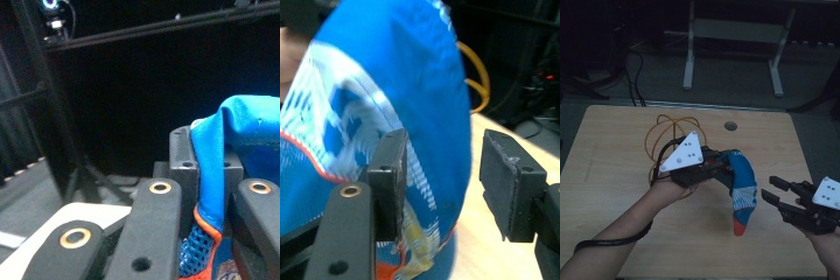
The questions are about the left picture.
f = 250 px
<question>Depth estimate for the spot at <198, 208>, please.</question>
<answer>7.9 cm</answer>
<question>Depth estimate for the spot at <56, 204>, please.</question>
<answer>181.0 cm</answer>
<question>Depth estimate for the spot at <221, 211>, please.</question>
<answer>7.6 cm</answer>
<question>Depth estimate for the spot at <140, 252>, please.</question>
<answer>5.2 cm</answer>
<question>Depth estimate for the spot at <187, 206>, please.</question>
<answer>8.1 cm</answer>
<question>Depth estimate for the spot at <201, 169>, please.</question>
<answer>8.1 cm</answer>
